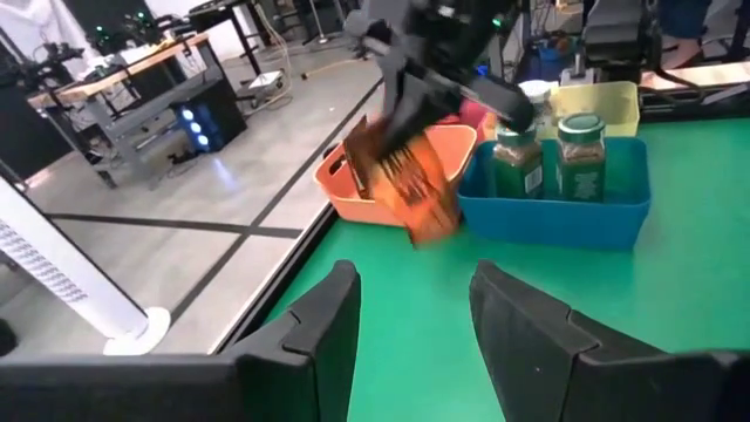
Along the gripper's pointing direction, the packet at (409, 182) lies ahead of the fingertips by 241 mm.
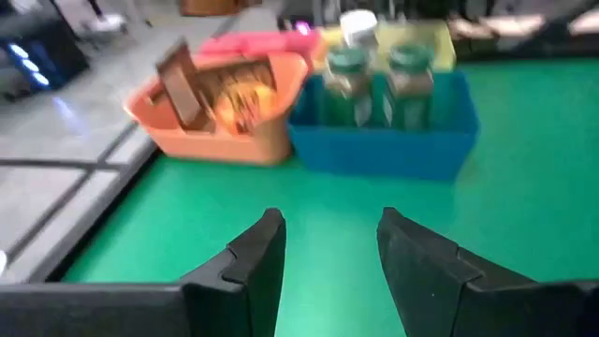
Along the gripper's pointing direction, the orange bin at (178, 140) lies ahead of the fingertips by 274 mm.
